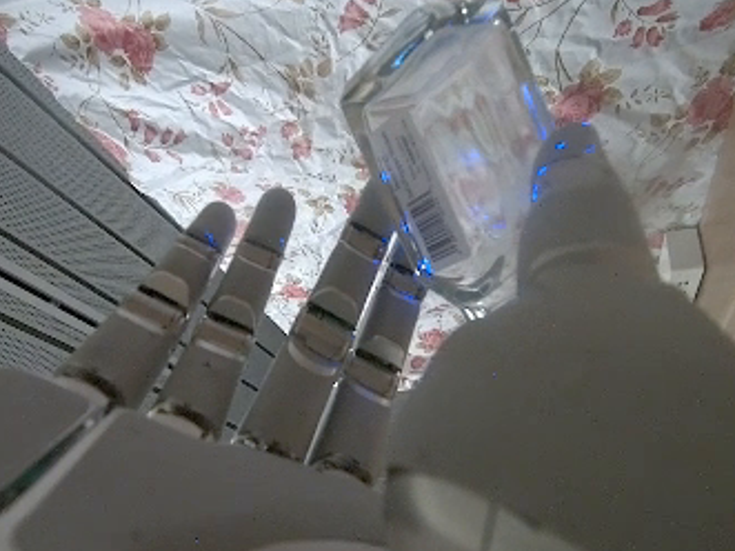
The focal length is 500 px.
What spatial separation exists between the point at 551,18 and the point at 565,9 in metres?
0.013

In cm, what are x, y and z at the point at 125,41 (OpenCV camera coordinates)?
(-30.6, -27.0, 62.3)

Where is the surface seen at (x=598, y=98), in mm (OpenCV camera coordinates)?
(265, -187, 636)

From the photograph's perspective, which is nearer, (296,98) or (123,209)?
(296,98)

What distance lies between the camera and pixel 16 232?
131.8cm

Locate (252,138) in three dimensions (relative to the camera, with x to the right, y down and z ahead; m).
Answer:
(-0.165, -0.175, 0.704)

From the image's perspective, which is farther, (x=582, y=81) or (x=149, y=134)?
(x=149, y=134)

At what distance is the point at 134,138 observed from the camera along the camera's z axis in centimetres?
72.2

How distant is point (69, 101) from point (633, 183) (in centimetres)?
79.9

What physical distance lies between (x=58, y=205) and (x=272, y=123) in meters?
1.113

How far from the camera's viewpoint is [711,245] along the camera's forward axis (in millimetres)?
802

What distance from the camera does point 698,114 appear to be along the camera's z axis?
2.194ft

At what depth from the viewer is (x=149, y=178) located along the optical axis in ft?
2.571

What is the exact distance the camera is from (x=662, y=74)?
0.620 meters

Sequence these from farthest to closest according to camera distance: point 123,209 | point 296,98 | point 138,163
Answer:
point 123,209
point 138,163
point 296,98

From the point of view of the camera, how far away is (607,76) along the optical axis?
0.617 m

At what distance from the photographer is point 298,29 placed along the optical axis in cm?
59.9

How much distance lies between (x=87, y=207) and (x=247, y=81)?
116.9 centimetres

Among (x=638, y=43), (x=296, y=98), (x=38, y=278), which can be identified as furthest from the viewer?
(x=38, y=278)

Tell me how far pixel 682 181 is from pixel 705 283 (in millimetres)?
184

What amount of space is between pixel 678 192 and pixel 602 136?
0.633 ft

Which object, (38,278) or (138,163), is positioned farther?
(38,278)

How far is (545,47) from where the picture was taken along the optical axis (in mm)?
593
